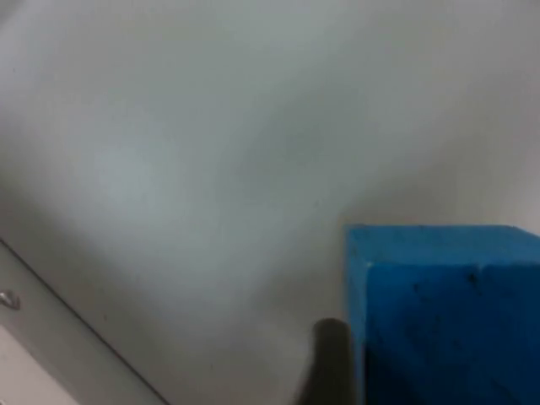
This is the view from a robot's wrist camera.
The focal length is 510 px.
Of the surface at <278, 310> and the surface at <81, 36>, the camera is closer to the surface at <278, 310>.
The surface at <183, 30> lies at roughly 20.6 centimetres from the camera.
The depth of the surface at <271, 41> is 20.1 centimetres.
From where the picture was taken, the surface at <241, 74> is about 20.0 centimetres away.
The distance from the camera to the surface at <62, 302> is 18.9 centimetres.
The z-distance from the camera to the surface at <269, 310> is 18.1 centimetres.
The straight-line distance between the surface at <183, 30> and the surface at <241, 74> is 3.0 centimetres.
